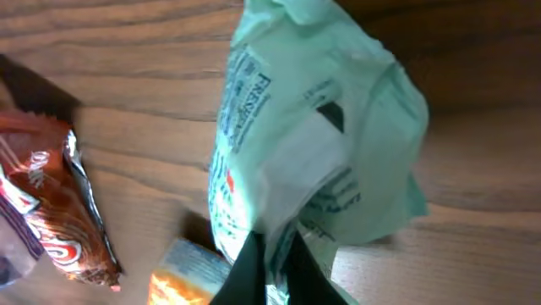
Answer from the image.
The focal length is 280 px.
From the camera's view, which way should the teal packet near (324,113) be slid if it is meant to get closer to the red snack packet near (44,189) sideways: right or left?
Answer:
left
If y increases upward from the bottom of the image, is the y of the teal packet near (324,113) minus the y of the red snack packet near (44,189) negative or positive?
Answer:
positive
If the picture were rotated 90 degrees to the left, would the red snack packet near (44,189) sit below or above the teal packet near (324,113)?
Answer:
below
